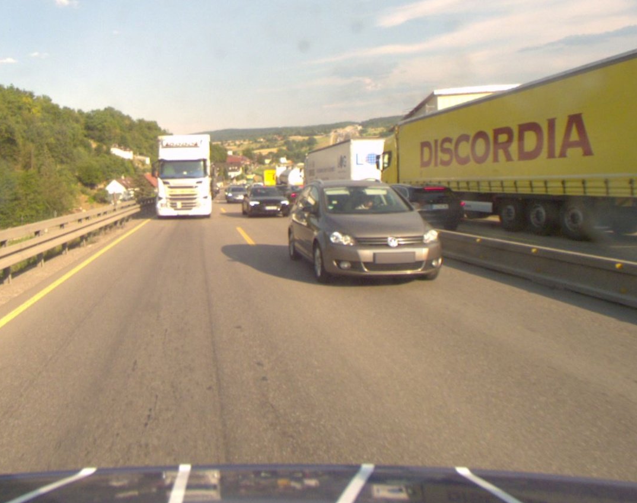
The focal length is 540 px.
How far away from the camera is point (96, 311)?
22.8 ft

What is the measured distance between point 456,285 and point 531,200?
7.46 m

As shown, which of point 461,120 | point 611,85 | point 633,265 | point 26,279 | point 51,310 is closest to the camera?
point 51,310

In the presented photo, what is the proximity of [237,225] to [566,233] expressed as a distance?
36.1 feet

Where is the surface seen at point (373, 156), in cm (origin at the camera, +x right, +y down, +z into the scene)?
(261, -536, 3133)

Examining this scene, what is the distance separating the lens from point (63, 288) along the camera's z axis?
8486 mm

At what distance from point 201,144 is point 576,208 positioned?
1615 centimetres

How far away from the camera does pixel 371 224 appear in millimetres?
8977

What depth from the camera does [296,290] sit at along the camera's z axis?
341 inches

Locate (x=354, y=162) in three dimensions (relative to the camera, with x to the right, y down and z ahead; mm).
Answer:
(1608, -5027, 31199)

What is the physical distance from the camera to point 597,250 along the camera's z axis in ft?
45.3

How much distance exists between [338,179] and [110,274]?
83.2 ft

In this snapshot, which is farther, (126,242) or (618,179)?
(126,242)

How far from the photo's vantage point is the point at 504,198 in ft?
55.1

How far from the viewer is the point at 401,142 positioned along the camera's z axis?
2393 cm

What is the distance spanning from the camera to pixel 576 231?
1454 centimetres

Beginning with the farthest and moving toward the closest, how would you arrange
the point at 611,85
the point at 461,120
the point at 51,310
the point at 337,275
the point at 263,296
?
1. the point at 461,120
2. the point at 611,85
3. the point at 337,275
4. the point at 263,296
5. the point at 51,310

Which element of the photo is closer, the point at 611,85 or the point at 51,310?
the point at 51,310

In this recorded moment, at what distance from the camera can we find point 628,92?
40.7ft

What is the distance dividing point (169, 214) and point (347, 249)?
16.3m

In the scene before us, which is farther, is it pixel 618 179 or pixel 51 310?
pixel 618 179

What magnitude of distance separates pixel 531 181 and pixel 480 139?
3.00m

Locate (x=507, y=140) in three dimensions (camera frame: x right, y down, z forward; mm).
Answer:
(4906, -3166, 16524)
